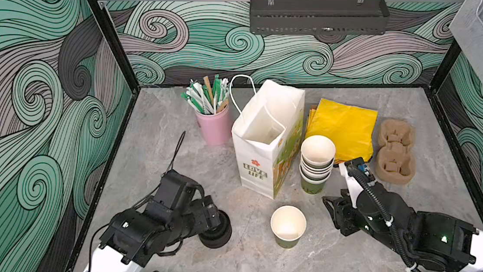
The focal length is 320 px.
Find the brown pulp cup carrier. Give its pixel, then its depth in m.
(395, 164), 0.972 m
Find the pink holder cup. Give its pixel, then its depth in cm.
(216, 129), 101.9 cm
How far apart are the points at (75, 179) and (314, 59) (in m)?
0.874
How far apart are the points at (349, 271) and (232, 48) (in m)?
0.800
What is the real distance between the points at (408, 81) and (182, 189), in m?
1.032
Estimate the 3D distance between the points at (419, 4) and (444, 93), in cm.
39.3
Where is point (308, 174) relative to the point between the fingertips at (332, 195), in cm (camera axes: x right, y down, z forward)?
-4.1, -2.2, 12.1
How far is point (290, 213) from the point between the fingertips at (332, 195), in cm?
13.9
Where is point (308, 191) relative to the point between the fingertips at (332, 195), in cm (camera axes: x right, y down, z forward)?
-3.0, 4.3, 20.5
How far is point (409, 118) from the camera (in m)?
1.137
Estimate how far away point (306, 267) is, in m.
0.815
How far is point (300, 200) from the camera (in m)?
0.937
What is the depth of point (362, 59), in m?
1.191
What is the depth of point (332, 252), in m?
0.842
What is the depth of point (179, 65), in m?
1.175
